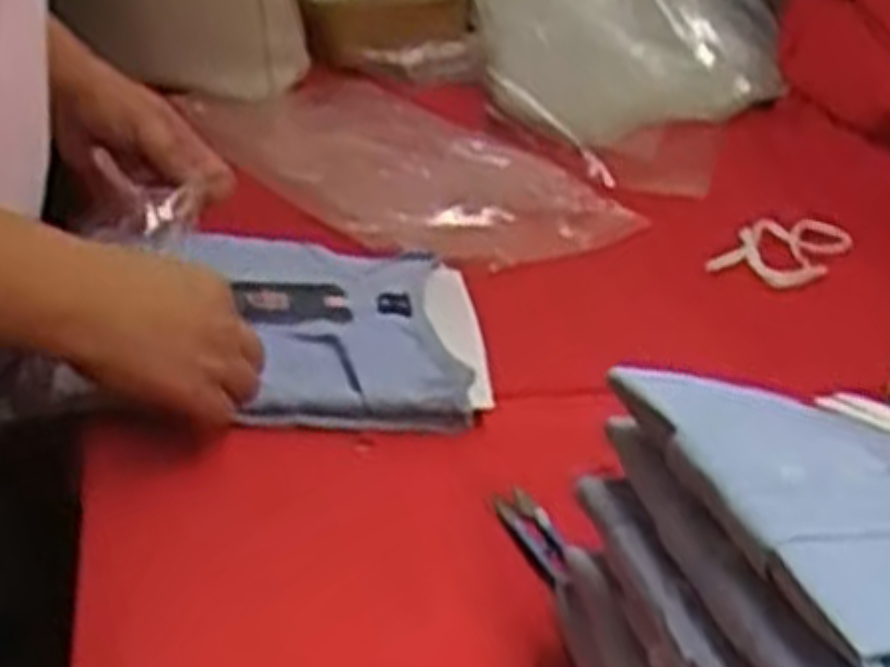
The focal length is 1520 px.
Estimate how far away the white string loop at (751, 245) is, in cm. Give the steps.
Edges: (704, 269), (853, 239)
Real span ≈ 12.5 cm
Span in the image = √((853 − 704)² + (269 − 239)²) = 152 px
Depth = focal length × real span / span in the image = 1520 × 12.5 / 152 = 125.0 cm
